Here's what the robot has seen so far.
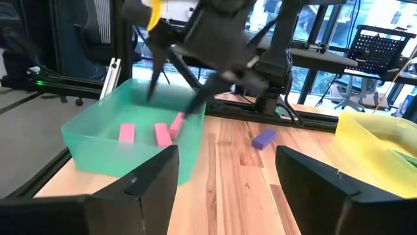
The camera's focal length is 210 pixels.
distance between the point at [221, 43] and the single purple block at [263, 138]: 29.7 cm
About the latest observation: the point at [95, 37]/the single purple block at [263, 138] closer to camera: the single purple block at [263, 138]
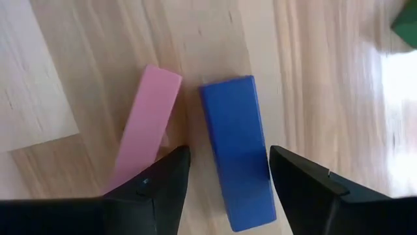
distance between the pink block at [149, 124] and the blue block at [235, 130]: 3.8 cm
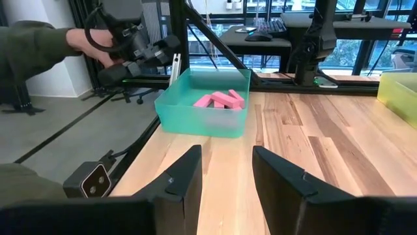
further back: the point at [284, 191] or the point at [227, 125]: the point at [227, 125]
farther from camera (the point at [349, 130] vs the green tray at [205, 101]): the green tray at [205, 101]
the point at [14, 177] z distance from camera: 51.3 cm
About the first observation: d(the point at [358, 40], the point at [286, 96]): 201.1 cm
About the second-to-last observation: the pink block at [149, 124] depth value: 8.8 cm
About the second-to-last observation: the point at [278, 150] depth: 10.0 cm
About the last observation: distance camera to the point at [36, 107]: 265.8 cm
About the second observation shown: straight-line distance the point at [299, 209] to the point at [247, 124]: 3.9 cm
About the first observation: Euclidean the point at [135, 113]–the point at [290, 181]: 44.7 cm
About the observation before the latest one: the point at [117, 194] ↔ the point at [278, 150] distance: 7.1 cm
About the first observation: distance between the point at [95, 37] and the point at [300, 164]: 267.1 cm
